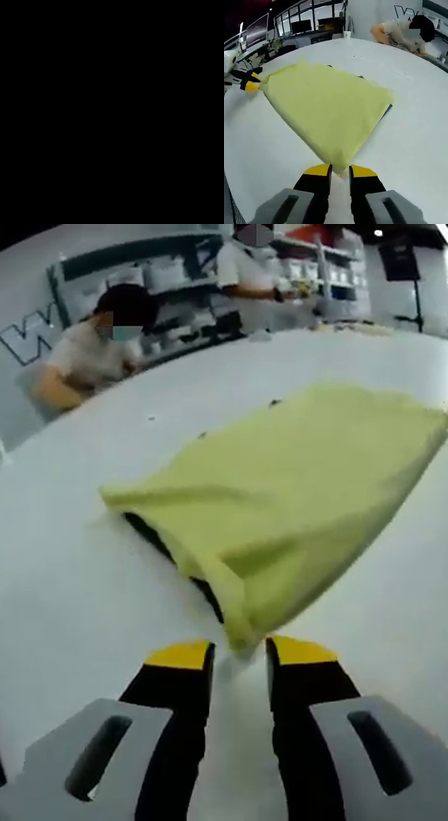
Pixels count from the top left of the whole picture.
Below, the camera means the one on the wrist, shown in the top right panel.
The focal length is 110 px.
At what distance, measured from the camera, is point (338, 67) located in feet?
1.150

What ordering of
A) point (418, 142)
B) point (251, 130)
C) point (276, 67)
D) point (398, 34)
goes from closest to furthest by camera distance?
point (418, 142) < point (251, 130) < point (276, 67) < point (398, 34)

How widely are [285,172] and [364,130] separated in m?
0.140

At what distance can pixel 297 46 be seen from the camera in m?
2.059

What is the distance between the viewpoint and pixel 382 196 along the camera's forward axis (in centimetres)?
4.9

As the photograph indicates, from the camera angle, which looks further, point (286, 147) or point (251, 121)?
point (251, 121)

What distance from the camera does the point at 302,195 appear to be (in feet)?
0.168

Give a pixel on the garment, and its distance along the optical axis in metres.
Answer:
(327, 103), 0.217 metres

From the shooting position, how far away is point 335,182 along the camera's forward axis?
12.1 cm

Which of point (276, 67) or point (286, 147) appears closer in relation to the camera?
point (286, 147)

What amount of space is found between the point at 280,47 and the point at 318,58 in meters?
2.626

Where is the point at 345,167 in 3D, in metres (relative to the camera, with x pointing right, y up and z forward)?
(0.012, -0.075, 0.131)

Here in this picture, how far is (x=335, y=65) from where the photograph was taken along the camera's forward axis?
366 millimetres

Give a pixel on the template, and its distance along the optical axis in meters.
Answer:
(386, 112), 0.202 meters

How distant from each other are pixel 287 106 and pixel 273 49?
14.975 feet

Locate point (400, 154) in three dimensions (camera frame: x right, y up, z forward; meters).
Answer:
(0.103, -0.066, 0.139)

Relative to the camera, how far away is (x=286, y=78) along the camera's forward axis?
0.306 metres

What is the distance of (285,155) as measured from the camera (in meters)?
0.148

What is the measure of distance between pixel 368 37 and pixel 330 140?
8.435 feet
